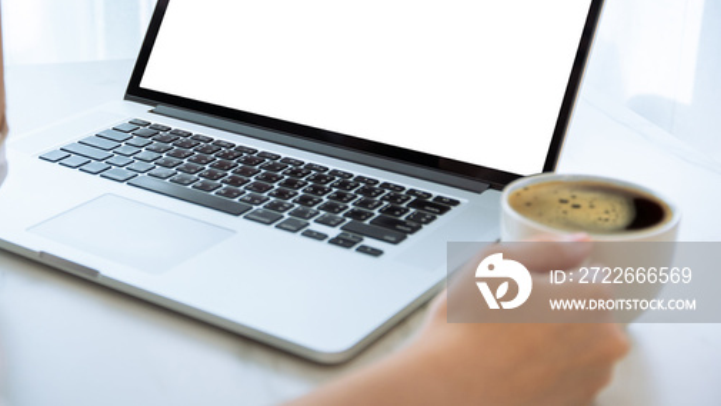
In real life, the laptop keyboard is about 260mm long.
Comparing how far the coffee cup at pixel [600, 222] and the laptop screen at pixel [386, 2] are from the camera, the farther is the laptop screen.
